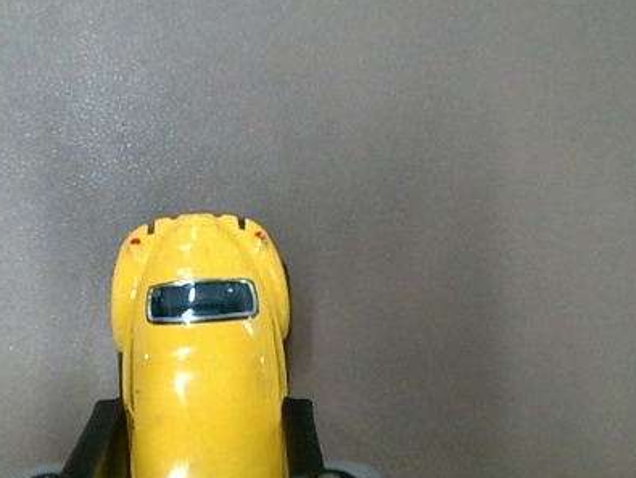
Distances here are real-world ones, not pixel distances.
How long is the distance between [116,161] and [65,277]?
36 mm

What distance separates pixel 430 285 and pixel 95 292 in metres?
0.10

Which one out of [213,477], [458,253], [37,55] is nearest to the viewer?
[213,477]

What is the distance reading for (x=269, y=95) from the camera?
0.592ft

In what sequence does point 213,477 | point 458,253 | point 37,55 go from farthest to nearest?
point 458,253, point 37,55, point 213,477

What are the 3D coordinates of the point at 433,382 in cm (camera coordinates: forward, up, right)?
(19.2, -4.2, 3.4)

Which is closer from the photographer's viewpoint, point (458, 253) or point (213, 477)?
point (213, 477)

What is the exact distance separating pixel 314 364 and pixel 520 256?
0.07m

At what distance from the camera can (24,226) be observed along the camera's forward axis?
0.17 metres

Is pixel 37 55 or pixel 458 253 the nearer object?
pixel 37 55

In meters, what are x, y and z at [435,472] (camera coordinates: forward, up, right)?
(0.193, -0.069, 0.034)

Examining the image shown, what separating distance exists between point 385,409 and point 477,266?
0.165ft

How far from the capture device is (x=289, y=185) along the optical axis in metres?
0.18

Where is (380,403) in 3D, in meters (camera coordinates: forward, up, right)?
(0.189, -0.048, 0.018)

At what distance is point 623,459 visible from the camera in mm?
203

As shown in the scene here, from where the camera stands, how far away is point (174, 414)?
0.14m

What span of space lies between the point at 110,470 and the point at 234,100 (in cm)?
10.3

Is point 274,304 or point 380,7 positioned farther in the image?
point 380,7

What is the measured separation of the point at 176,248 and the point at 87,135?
0.05m

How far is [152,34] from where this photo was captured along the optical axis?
17.4 cm

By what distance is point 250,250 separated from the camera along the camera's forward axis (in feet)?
0.50

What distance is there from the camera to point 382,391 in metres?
0.19

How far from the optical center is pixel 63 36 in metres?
0.17
